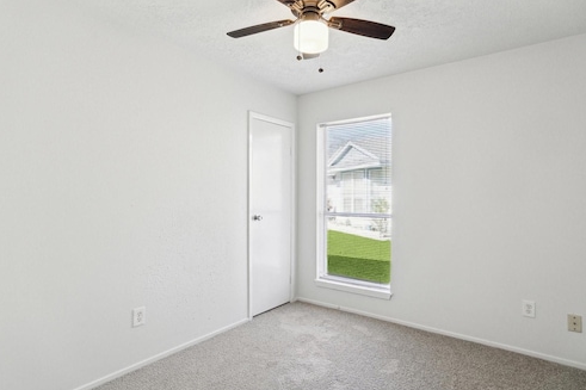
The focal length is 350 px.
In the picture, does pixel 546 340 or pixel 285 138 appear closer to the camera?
pixel 546 340

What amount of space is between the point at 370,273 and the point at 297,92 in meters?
2.21

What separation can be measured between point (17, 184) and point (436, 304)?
10.5ft

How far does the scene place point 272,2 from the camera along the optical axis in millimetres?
2163

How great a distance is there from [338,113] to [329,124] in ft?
0.59

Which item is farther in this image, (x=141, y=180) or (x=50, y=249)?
(x=141, y=180)

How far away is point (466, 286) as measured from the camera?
296 centimetres

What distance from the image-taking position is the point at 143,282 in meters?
2.65

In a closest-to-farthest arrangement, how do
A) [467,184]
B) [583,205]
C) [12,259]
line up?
[12,259], [583,205], [467,184]

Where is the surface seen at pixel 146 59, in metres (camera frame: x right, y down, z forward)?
(-1.07, -1.00, 2.65)

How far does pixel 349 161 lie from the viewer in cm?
386

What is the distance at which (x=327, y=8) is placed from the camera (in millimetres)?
1895

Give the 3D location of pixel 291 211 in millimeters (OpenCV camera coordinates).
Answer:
(-5, 192, 4068)

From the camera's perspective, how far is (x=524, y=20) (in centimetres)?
229

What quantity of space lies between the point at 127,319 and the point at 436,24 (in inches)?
117

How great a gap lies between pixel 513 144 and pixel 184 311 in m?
2.96

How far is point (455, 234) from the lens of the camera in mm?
3019

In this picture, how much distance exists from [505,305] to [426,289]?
642 mm

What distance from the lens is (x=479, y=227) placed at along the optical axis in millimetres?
2895

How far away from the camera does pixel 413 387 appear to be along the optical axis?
2.24 metres

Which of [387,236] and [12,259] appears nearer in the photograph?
[12,259]

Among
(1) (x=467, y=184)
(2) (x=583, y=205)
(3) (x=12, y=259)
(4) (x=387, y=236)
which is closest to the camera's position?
(3) (x=12, y=259)

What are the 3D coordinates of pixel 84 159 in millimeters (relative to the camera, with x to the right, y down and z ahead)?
(-1320, -227, 2318)
